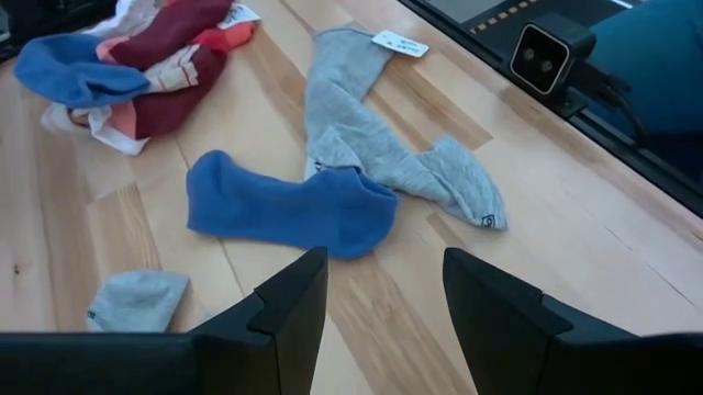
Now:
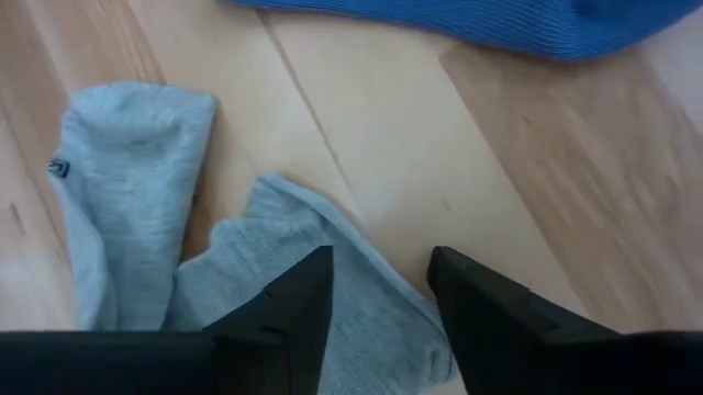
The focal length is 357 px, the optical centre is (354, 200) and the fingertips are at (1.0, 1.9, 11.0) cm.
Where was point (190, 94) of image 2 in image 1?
[175, 274]
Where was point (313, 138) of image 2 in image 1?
[237, 296]
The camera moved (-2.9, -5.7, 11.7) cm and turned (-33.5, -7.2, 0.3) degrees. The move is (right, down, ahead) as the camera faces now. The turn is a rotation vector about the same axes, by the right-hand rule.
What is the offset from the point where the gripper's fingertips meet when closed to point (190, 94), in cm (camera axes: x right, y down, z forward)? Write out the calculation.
Match in image 1: (175, 274)
Lens distortion: small
Corrected for the turn = (175, 274) rotated by (33.5, 7.2, -0.3) degrees = (221, 60)
Shift in y = 60 - 94 = -34 px
Pixels from centre = 60 - 200 = -140 px
Depth = (focal length · move down - pixels from centre · move ahead) / shift = (357 · (-5.7) - (-140) · 11.7) / (-34) = (-2034.9 - (-1638)) / (-34) = -396.9 / (-34) = 11.7 cm
Right of the camera = (x - centre x) · depth / focal length = (190 - 354) · 11.7 / 357 = -5.4 cm
Down from the camera = (y - centre y) · depth / focal length = (94 - 200) · 11.7 / 357 = -3.5 cm
Offset = (right, down, depth) - fingertips = (-5.4, -3.5, 11.7) - (1.0, 1.9, 11.0) = (-6.4, -5.4, 0.7) cm
Between the fingers? no
